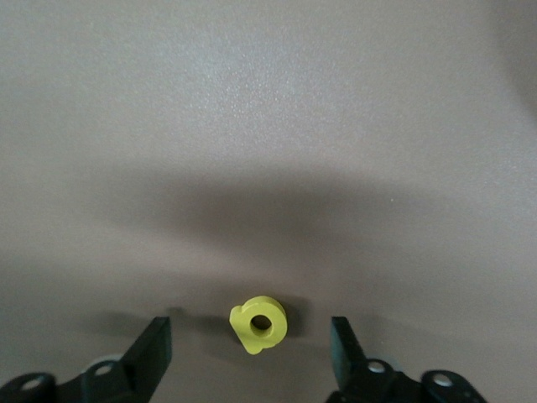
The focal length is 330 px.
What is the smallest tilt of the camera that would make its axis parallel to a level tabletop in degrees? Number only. 81
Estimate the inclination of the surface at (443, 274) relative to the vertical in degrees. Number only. 90
